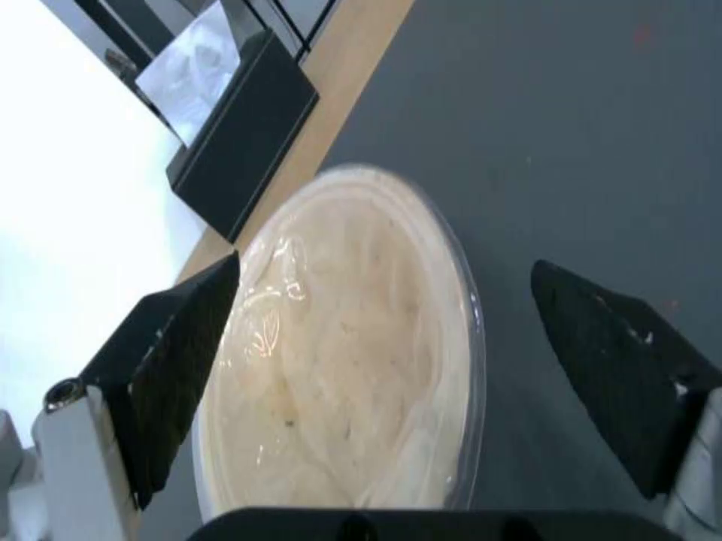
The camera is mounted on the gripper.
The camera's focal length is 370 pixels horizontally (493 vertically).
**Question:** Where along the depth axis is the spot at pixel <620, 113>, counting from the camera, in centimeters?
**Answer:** About 20.3 cm

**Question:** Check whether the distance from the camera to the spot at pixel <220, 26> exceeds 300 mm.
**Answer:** Yes

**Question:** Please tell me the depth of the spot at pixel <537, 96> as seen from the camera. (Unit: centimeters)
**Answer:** About 24.7 cm

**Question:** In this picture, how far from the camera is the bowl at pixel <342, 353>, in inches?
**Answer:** About 8.9 in

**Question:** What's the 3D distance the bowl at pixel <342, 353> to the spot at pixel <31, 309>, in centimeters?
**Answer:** About 56.0 cm

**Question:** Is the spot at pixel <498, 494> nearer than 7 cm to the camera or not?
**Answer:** No

